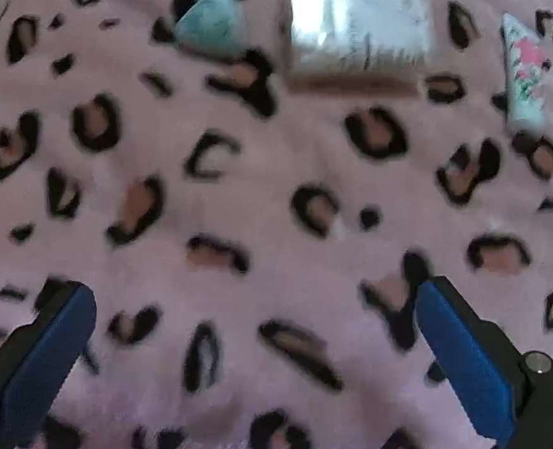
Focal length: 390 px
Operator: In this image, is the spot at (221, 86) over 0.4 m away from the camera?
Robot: No
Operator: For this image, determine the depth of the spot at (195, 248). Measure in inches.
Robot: 6.9 in
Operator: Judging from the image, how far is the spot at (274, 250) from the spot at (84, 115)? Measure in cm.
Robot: 12.3 cm
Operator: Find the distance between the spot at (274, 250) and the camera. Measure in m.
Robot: 0.177 m
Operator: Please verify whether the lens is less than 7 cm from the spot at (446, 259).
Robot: No
